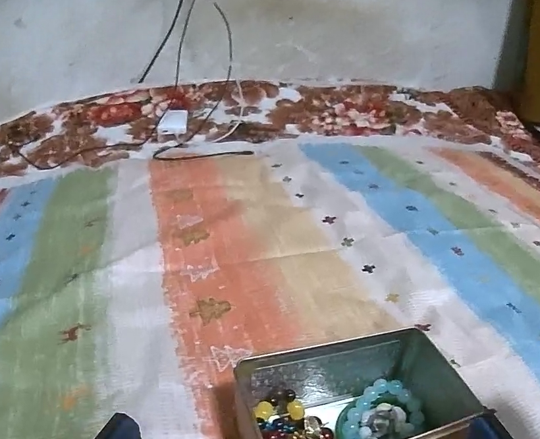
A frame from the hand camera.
[INFO] the surface at (211,183)/the surface at (131,214) farther from lens: surface at (211,183)
[INFO] the surface at (529,367) distance from viewpoint (meters): 0.31
[INFO] estimated depth of the surface at (378,31) (meters): 1.17
[INFO] the surface at (131,214) to the surface at (211,183) straight line (meters): 0.15
[INFO] which nearer the surface at (306,387) vs the surface at (471,107): surface at (306,387)
[INFO] camera range to the surface at (95,126) (meters): 0.93
